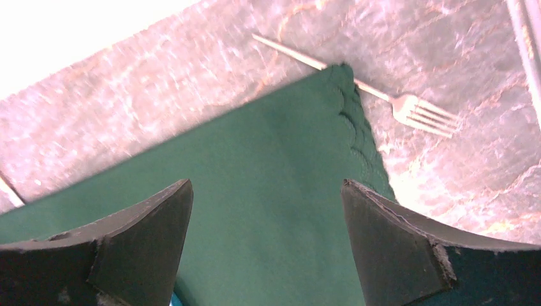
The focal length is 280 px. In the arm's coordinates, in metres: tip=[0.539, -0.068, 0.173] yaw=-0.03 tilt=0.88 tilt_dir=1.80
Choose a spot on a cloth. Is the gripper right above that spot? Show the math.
Cloth: at (267, 159)
Where the gripper would land: (309, 163)
Gap right in the picture ≈ -0.046 m
Gap up in the picture ≈ 0.004 m
Picture right, in the arm's axes = (cos(yaw), sin(yaw)) = (cos(-0.03), sin(-0.03)) = (1.000, -0.030)
Picture up, in the arm's axes = (-sin(yaw), cos(yaw)) = (0.030, 1.000)
Move = gap right × picture right + gap up × picture up = -0.046 × (1.000, -0.030) + 0.004 × (0.030, 1.000) = (-0.046, 0.005) m
Target = tip + move = (0.539, -0.068) + (-0.046, 0.005) = (0.493, -0.063) m
Length of the move = √((-0.046)² + 0.005²) = 0.046 m
Lined up (within 0.02 m)? 0.046 ≥ 0.02, so no
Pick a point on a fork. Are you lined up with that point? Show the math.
Fork: at (416, 113)
Where the gripper would land: (309, 163)
Gap right in the picture ≈ 0.103 m
Gap up in the picture ≈ 0.051 m
Picture right, in the arm's axes = (cos(yaw), sin(yaw)) = (cos(-0.03), sin(-0.03)) = (1.000, -0.030)
Picture up, in the arm's axes = (-sin(yaw), cos(yaw)) = (0.030, 1.000)
Move = gap right × picture right + gap up × picture up = 0.103 × (1.000, -0.030) + 0.051 × (0.030, 1.000) = (0.105, 0.048) m
Target = tip + move = (0.539, -0.068) + (0.105, 0.048) = (0.644, -0.020) m
Length of the move = √(0.105² + 0.048²) = 0.115 m
Lined up (within 0.02 m)? 0.115 ≥ 0.02, so no
